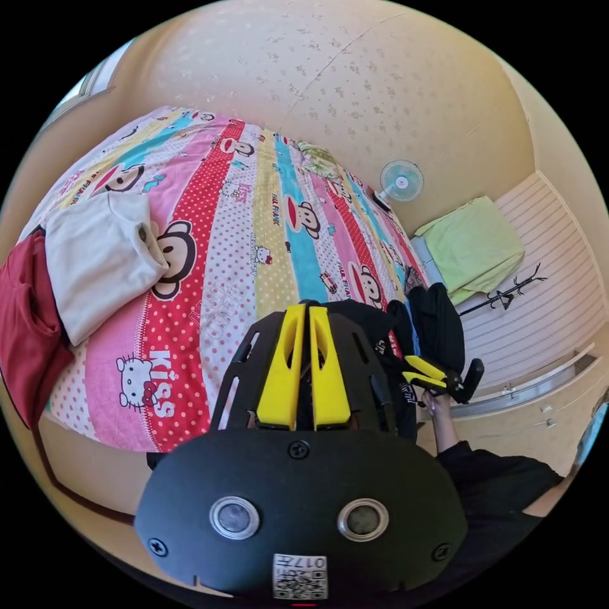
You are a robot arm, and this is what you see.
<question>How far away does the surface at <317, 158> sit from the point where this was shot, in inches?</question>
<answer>About 39.3in from the camera.</answer>
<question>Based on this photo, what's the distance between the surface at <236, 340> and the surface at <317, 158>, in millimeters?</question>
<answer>roughly 1334mm</answer>
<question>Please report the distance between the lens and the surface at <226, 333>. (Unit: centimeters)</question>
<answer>It's 33.8cm away.</answer>
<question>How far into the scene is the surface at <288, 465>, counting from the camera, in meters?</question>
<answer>About 0.042m.</answer>
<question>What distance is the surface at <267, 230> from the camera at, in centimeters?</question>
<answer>The camera is 52.5cm from the surface at <267, 230>.</answer>
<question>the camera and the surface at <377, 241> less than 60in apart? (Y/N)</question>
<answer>Y.</answer>
